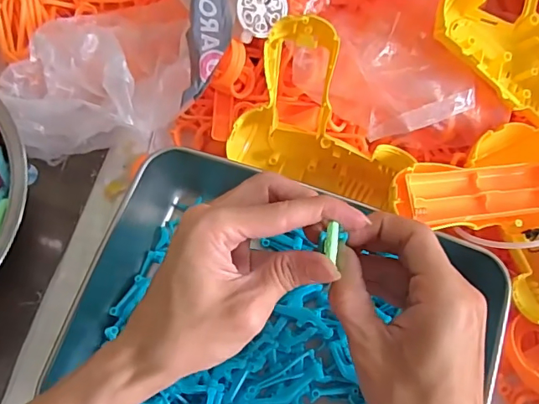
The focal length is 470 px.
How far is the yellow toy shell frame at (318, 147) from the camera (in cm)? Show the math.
Edges: (227, 142), (395, 206)
Physical size ≈ 12.2 cm
Size in the image = √((395 - 227)² + (206 - 142)²) = 180 px
Depth = focal length × physical size / size in the image = 470 × 12.2 / 180 = 31.9 cm
